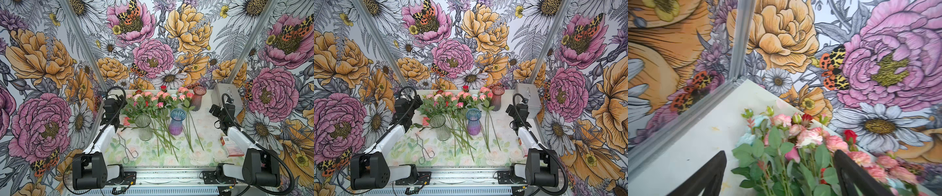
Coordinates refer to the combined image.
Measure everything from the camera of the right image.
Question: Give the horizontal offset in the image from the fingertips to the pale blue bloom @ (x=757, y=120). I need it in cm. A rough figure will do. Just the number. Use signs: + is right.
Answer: -7

